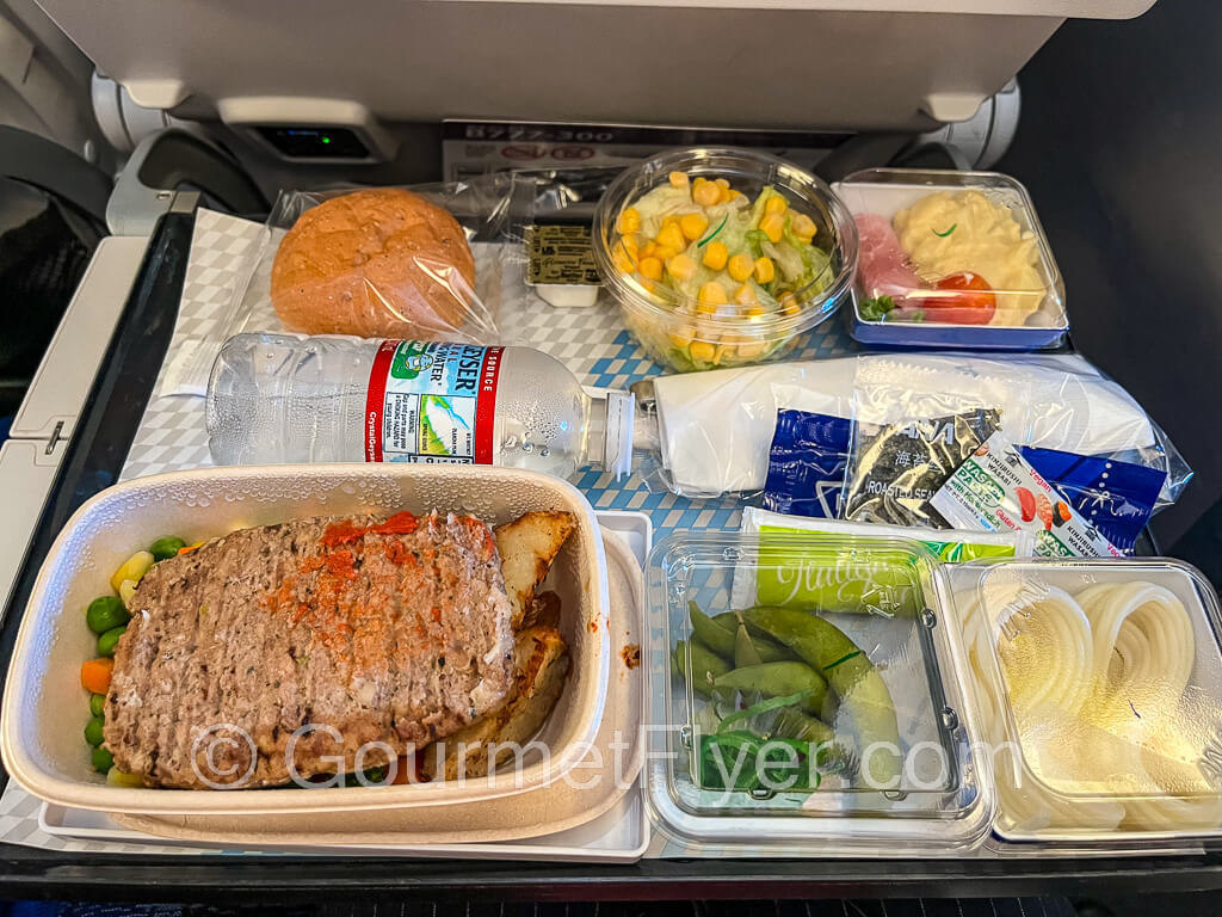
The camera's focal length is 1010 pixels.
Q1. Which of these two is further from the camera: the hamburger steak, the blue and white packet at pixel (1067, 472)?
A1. the blue and white packet

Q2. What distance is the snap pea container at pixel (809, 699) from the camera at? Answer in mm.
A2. 309 millimeters

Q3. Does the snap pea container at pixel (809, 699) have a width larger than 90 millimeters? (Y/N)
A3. Y

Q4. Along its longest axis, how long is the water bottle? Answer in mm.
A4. 150 millimeters

